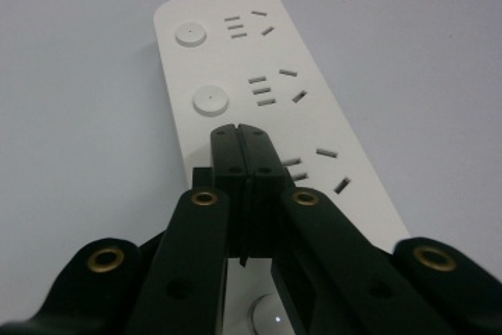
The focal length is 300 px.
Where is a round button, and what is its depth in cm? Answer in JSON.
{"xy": [191, 32], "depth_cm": 14.8}
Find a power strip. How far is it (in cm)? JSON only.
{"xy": [244, 78], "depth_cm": 13.6}
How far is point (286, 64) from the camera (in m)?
0.14
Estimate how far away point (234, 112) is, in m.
0.13
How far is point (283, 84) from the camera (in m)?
0.13
